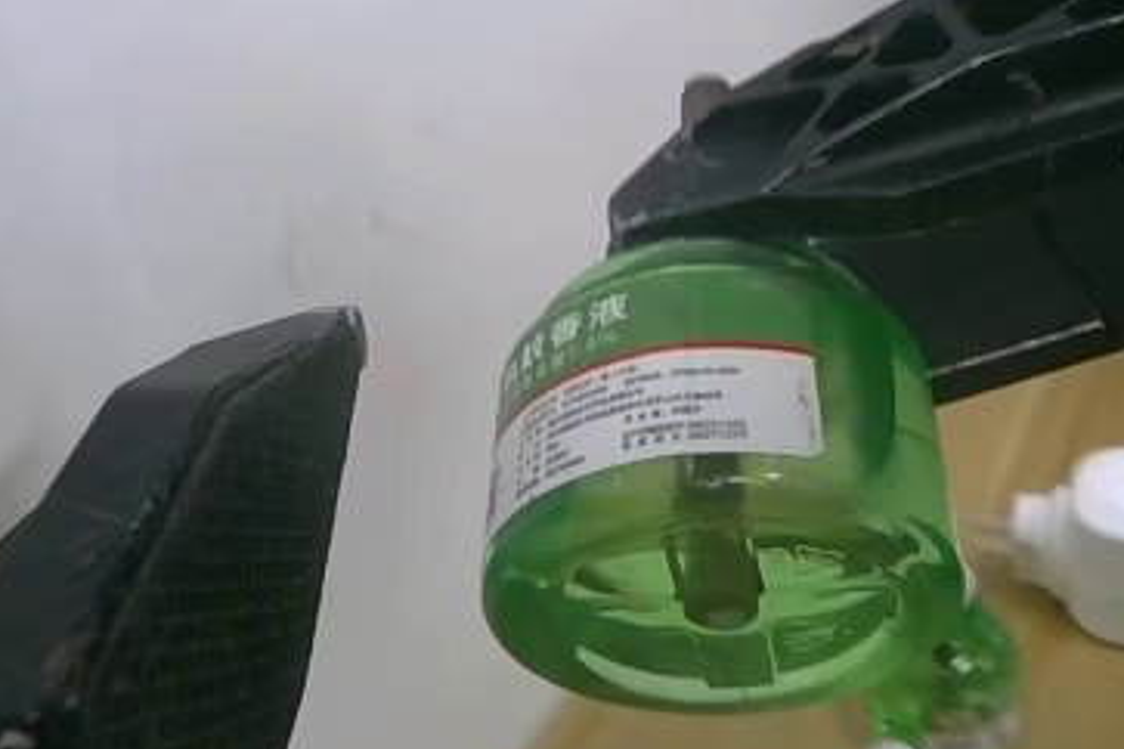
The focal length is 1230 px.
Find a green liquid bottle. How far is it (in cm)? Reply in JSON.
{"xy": [723, 521], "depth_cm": 10.2}
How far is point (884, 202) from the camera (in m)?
0.113
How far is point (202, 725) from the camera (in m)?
0.068
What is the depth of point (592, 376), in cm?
11.0
